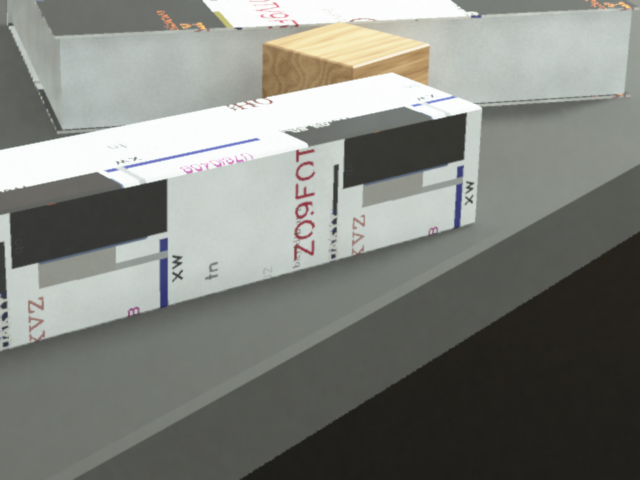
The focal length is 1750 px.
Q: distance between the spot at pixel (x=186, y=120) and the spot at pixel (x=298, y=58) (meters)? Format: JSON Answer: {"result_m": 0.076}
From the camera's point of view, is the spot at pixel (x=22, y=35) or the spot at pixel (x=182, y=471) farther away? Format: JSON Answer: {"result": "spot at pixel (x=22, y=35)"}
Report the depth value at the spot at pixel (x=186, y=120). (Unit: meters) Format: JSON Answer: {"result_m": 0.496}
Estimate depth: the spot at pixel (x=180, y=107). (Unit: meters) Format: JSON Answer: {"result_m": 0.610}
